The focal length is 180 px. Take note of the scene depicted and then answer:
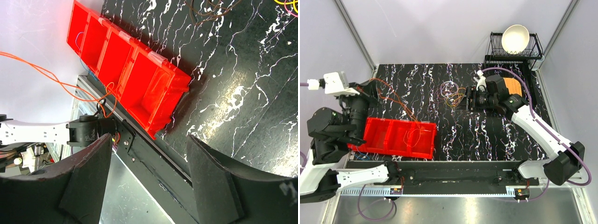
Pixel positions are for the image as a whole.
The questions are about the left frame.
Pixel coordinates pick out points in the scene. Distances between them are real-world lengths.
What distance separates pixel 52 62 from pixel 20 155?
90.1cm

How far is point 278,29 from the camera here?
0.929ft

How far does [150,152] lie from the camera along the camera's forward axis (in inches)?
19.74

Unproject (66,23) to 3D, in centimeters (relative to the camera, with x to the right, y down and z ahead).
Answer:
(-29.4, -31.4, 62.8)

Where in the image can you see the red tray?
(158, 100)

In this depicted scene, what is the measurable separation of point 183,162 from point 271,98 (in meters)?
0.232

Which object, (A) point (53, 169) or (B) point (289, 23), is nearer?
(A) point (53, 169)

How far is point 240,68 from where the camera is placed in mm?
326

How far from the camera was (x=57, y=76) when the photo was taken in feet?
2.336

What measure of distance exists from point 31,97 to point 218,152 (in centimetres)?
77.4

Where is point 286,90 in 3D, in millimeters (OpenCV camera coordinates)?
(212, -36, 283)

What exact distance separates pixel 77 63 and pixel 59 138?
36.6 centimetres

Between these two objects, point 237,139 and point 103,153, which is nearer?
point 103,153

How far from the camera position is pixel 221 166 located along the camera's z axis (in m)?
0.082

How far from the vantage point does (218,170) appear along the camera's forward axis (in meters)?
0.080

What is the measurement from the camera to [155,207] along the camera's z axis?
19.70 inches

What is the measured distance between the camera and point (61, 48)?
0.664 meters

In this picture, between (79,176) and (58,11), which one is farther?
(58,11)
